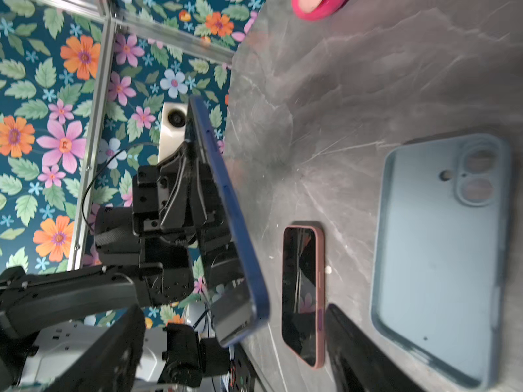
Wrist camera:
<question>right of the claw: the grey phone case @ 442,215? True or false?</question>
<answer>True.</answer>
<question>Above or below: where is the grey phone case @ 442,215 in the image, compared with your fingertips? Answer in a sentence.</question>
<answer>In the image, the grey phone case @ 442,215 is above the fingertips.</answer>
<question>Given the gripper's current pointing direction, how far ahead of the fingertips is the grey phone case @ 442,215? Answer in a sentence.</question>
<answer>The along-axis distance from the fingertips to the grey phone case @ 442,215 works out to 0.07 m.</answer>
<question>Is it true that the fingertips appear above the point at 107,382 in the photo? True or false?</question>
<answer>True.</answer>
